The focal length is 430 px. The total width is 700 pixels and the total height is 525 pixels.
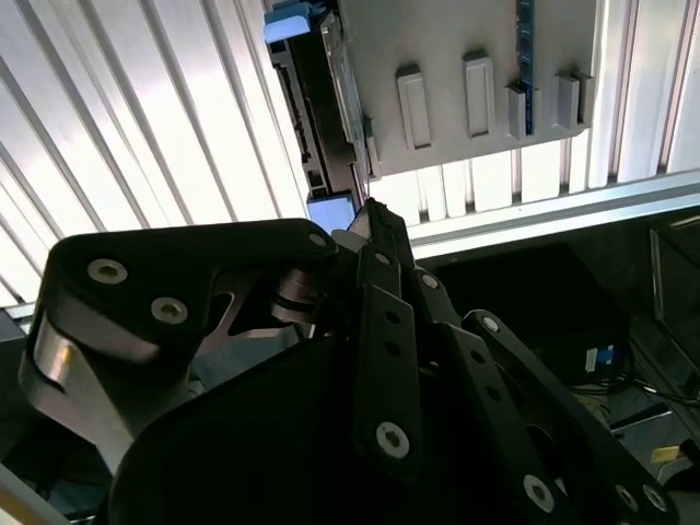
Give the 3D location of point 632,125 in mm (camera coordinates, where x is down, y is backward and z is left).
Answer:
(-105, -333, -221)

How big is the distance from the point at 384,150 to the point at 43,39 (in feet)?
0.83

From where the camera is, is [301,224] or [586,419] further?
[301,224]

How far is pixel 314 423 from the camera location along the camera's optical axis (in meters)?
0.07

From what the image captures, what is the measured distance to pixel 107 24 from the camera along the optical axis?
29.3 centimetres

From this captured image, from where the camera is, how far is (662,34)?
29.8cm

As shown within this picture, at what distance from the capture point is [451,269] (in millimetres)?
1389

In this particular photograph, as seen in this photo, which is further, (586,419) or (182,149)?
(182,149)

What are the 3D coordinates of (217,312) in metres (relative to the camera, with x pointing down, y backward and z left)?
(0.012, -0.097, 0.029)

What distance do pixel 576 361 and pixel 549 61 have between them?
104.2 cm

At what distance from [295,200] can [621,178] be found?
0.27 metres

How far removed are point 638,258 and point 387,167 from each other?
4.423ft

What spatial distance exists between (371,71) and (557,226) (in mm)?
213

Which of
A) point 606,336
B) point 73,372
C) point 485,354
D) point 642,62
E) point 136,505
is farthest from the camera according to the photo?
point 606,336

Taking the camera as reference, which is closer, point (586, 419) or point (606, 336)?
point (586, 419)

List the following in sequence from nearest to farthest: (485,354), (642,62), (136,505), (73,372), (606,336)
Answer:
(136,505), (73,372), (485,354), (642,62), (606,336)

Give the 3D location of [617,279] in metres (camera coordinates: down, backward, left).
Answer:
(0.064, -1.400, -0.877)

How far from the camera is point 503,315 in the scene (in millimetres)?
1190

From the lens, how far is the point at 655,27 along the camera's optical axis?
0.970 ft

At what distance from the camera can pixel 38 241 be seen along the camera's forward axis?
38.5 centimetres

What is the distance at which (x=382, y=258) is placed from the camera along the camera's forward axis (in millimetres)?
120

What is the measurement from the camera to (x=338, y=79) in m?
0.17

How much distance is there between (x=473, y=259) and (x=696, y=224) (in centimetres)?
57.8
